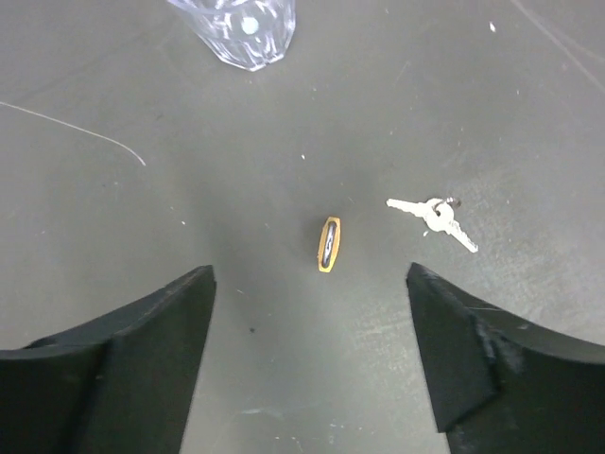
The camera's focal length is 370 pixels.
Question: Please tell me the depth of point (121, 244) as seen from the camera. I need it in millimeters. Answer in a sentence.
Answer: Seen from the camera, point (121, 244) lies at a depth of 289 millimeters.

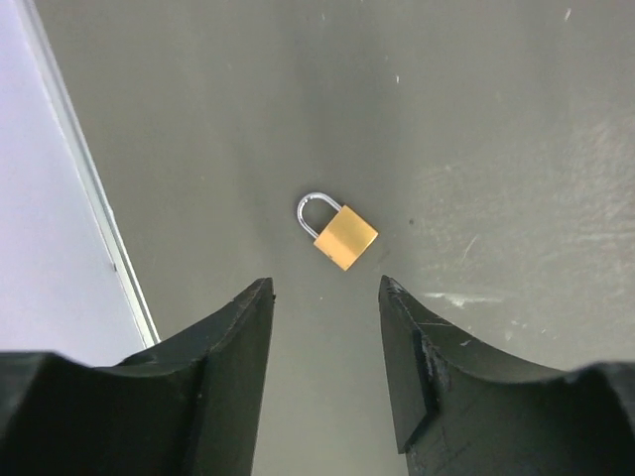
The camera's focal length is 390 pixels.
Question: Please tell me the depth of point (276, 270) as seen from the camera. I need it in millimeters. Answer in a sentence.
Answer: Seen from the camera, point (276, 270) lies at a depth of 299 millimeters.

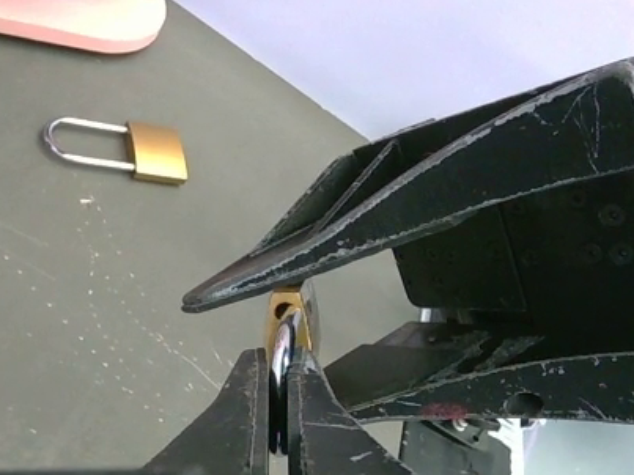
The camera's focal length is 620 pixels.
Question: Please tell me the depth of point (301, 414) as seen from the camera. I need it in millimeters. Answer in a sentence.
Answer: Seen from the camera, point (301, 414) lies at a depth of 99 millimeters.

